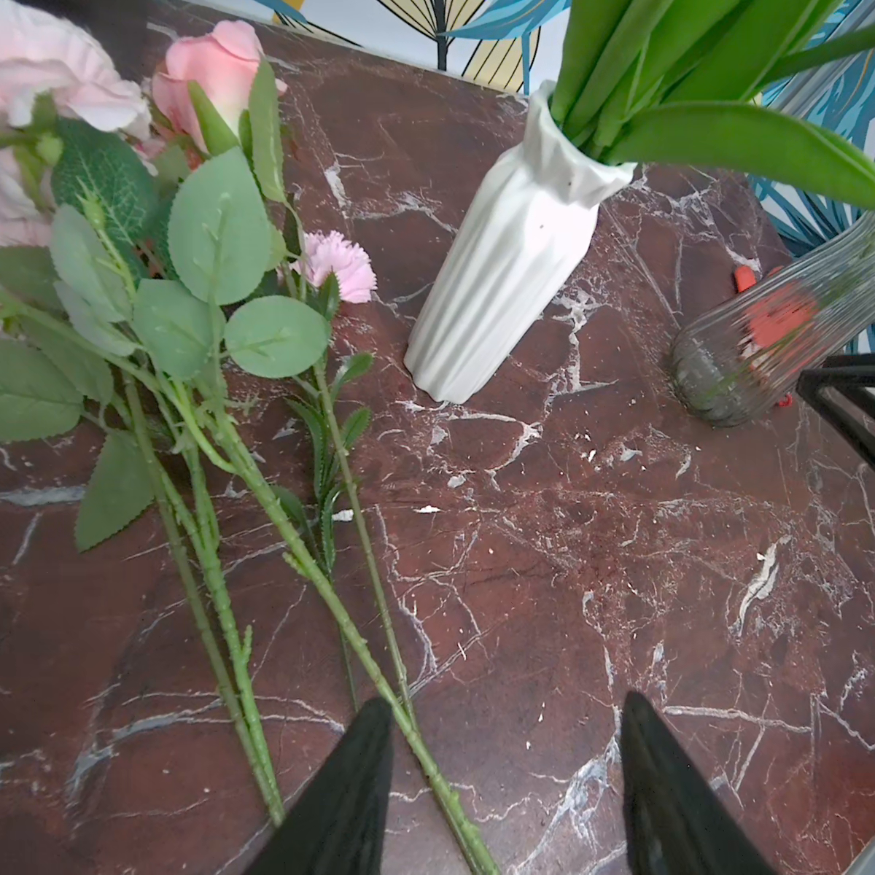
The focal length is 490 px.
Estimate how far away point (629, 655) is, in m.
0.329
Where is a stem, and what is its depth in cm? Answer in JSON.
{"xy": [338, 442], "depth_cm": 25.9}
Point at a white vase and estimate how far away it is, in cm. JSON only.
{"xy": [518, 250], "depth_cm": 22.7}
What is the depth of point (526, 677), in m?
0.293
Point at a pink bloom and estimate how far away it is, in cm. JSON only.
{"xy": [328, 253], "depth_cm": 27.8}
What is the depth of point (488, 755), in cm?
26.6
